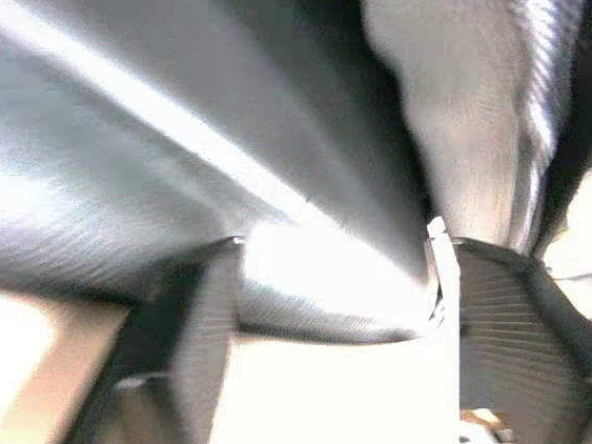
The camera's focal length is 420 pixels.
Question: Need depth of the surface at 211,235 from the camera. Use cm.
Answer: The image puts the surface at 211,235 at a depth of 10.1cm.

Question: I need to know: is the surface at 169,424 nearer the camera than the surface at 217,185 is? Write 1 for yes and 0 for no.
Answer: 1

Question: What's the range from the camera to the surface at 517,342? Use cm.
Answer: The surface at 517,342 appears at a camera distance of 7.4cm.

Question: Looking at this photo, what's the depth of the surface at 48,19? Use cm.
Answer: Looking through the camera, the surface at 48,19 is about 7.7cm away.

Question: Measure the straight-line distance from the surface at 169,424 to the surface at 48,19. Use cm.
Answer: The Euclidean distance from the surface at 169,424 to the surface at 48,19 measures 7.5cm.

